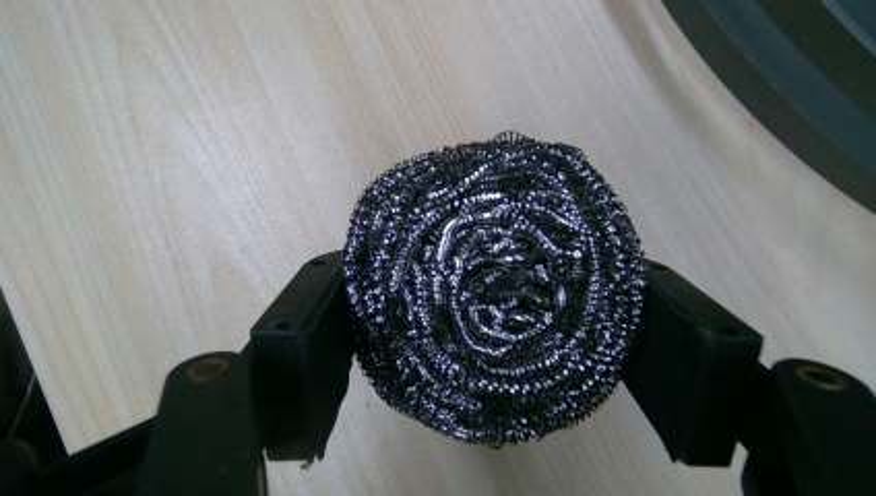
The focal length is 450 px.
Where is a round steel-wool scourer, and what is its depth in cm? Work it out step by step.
Location: (494, 267)
Edge pixels: (467, 145), (526, 438)
Size in the image = √((526 − 467)² + (438 − 145)²) = 299 px
True size ≈ 4.5 cm
Distance from the camera = focal length × true size / size in the image = 450 × 4.5 / 299 = 6.8 cm
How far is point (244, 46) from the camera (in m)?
0.15
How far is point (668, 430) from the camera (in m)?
0.07
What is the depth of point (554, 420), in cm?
6.7
